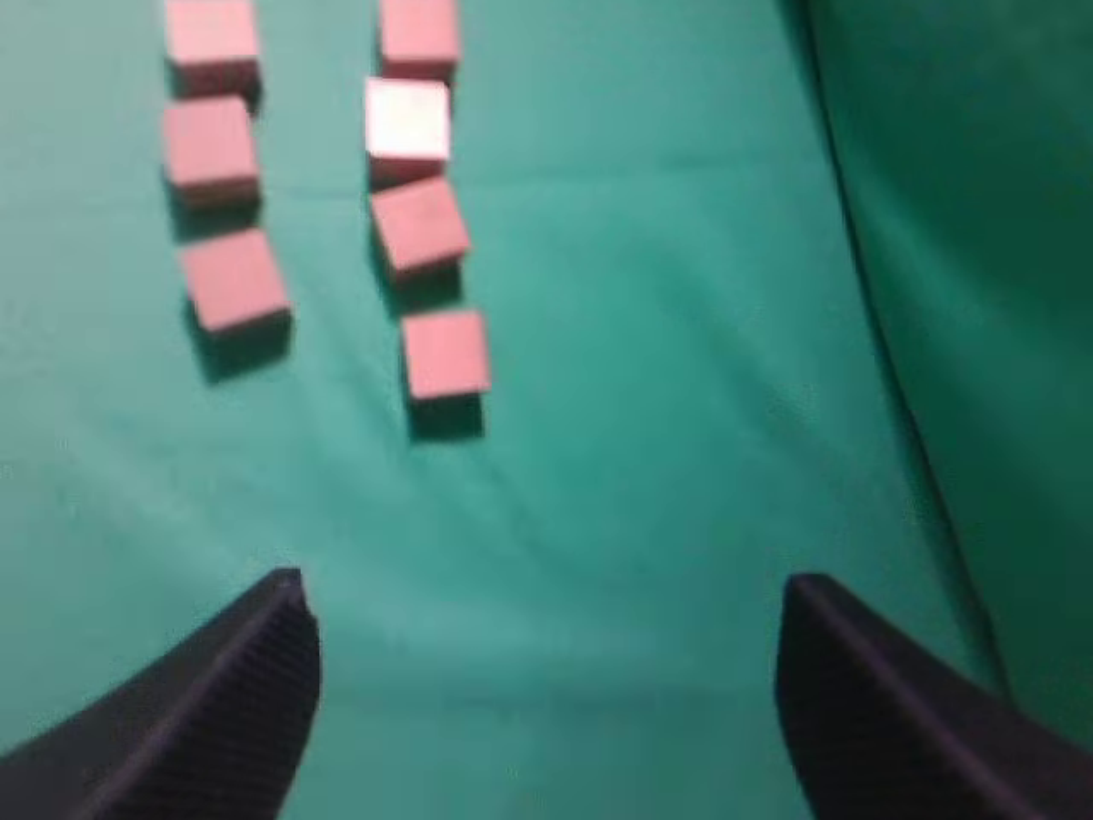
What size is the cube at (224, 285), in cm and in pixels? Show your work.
Actual size ≈ 3.3 cm
Edges: (188, 296), (279, 269)
Size in the image = √((279 − 188)² + (296 − 269)²) = 95 px
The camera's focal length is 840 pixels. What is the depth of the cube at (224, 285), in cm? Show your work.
Distance = focal length × actual size ÷ size in the image = 840 × 3.3 ÷ 95 = 29.2 cm
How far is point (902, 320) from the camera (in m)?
0.373
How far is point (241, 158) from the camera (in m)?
0.315
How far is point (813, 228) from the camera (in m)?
0.387
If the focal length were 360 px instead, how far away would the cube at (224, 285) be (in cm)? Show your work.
Distance = focal length × actual size ÷ size in the image = 360 × 3.3 ÷ 95 = 12.5 cm
